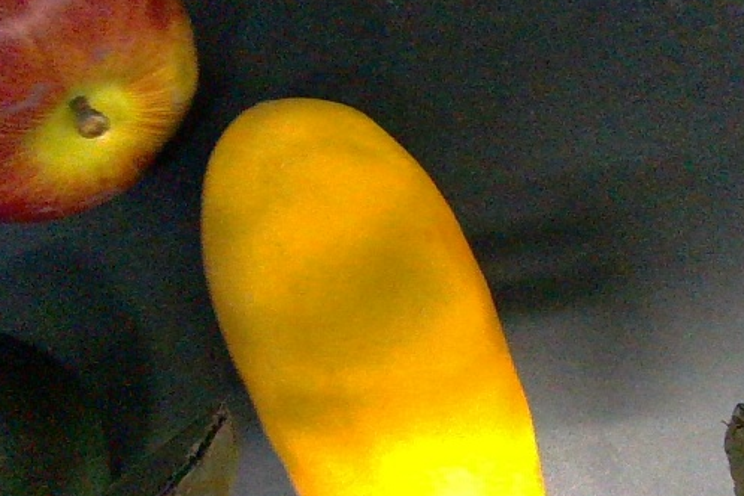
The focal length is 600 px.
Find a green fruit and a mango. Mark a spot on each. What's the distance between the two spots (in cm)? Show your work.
Green fruit: pixel (2, 444), depth ≈ 11.7 cm
Mango: pixel (368, 354), depth ≈ 10.8 cm
Offset across the image ≈ 7.6 cm
Depth offset = 11.7 - 10.8 = 0.9 cm
Total distance = √(offset across the image² + depth offset²) = √(7.6² + 0.9²) = 7.7 cm
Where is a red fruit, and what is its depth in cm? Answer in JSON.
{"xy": [47, 56], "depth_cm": 10.2}
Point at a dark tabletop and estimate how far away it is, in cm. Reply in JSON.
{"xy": [719, 145], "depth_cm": 15.2}
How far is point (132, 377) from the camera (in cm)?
15.7
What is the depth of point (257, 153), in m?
0.117
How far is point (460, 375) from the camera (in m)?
0.110
